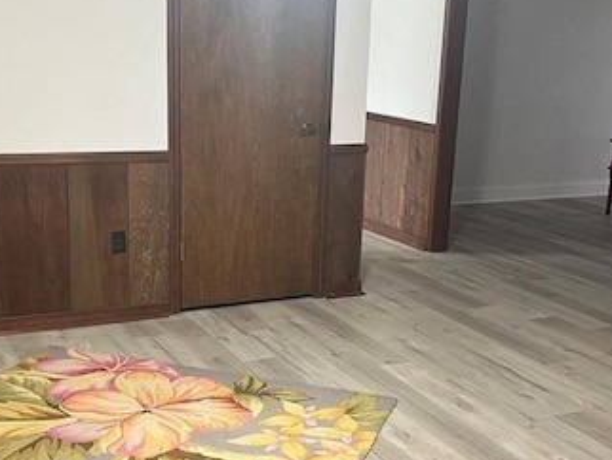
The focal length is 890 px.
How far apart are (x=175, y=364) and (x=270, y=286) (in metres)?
1.03

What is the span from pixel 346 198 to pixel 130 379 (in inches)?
67.5

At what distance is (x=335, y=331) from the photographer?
4351 millimetres

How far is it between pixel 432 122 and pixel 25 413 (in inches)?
141

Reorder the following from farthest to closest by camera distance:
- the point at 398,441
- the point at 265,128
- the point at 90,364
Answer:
the point at 265,128
the point at 90,364
the point at 398,441

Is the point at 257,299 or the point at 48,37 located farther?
the point at 257,299

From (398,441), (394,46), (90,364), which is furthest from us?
(394,46)

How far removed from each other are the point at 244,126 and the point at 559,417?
2.06 meters

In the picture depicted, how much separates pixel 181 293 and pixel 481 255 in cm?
231

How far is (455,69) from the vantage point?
585 centimetres

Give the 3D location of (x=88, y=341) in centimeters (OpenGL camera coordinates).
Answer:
(-101, -52, -408)

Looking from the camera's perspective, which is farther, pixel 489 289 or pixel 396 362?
pixel 489 289

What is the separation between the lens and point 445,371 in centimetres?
386

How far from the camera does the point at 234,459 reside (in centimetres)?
297

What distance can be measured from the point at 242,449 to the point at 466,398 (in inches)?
40.1

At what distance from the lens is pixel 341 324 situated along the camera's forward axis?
4.47 m

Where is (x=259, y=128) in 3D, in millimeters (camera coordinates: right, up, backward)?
(-234, 505, -4505)

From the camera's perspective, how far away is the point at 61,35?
4.01 meters

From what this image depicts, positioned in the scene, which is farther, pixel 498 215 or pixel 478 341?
pixel 498 215

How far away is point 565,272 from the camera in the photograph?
5588mm

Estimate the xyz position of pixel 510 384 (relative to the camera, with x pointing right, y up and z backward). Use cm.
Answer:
(85, -65, -373)

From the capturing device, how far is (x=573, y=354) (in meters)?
4.12
